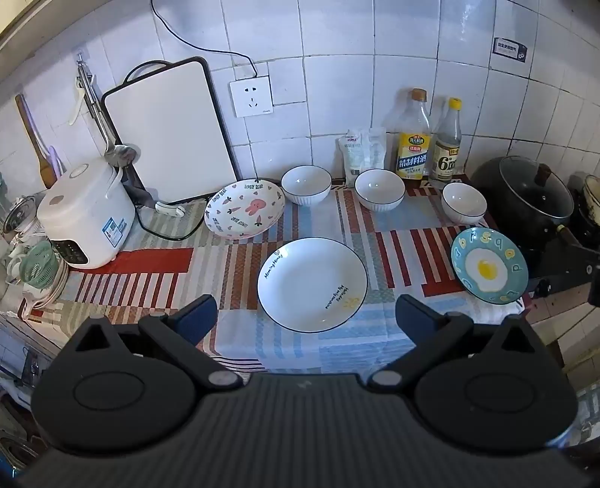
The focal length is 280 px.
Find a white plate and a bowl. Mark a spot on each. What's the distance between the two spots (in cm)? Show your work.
White plate: at (313, 282), depth: about 53.2 cm
Bowl: at (380, 190), depth: about 64.9 cm
Difference across the image: about 25.3 cm
Depth difference = 64.9 - 53.2 = 11.7 cm
Straight-line distance = sqrt(difference across the image^2 + depth difference^2) = sqrt(25.3^2 + 11.7^2) = 27.9 cm
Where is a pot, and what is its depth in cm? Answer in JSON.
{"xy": [538, 204], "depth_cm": 50.0}
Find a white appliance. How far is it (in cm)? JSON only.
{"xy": [86, 214], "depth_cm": 48.7}
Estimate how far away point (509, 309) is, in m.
0.447
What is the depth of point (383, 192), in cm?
64.4
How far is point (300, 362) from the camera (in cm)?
49.3
